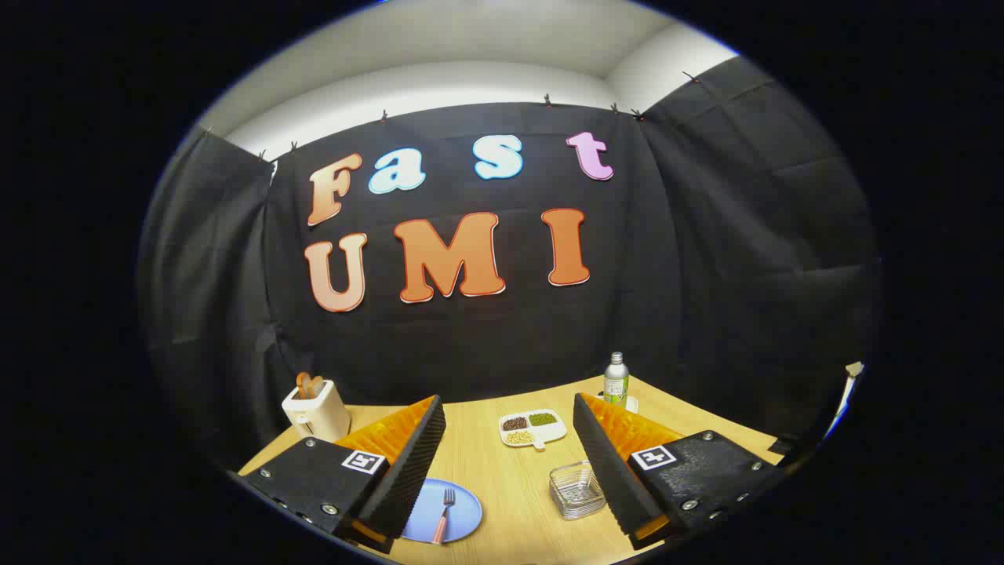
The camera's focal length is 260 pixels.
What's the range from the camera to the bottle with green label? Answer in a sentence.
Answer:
The distance between the camera and the bottle with green label comes out to 513 mm.
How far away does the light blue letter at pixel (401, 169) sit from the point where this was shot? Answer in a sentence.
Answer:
The range from the camera to the light blue letter at pixel (401, 169) is 793 mm.
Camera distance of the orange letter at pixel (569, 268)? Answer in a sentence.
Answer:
The orange letter at pixel (569, 268) has a depth from the camera of 876 mm.
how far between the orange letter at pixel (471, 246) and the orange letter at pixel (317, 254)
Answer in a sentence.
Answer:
The distance of the orange letter at pixel (471, 246) from the orange letter at pixel (317, 254) is about 612 mm.
